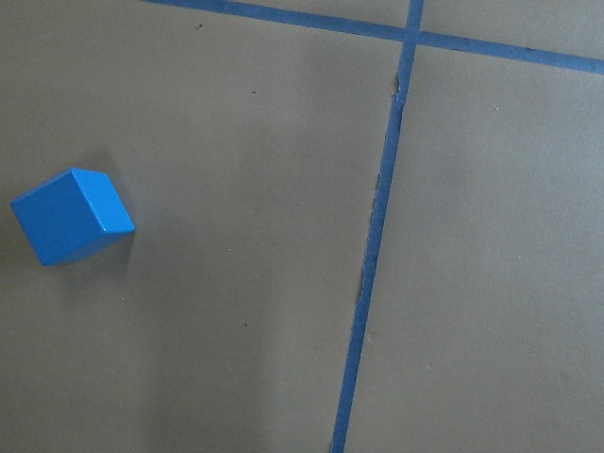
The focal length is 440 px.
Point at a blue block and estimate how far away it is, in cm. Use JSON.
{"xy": [74, 214], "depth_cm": 28.6}
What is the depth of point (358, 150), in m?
0.328
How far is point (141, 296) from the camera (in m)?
0.336
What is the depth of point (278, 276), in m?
0.332
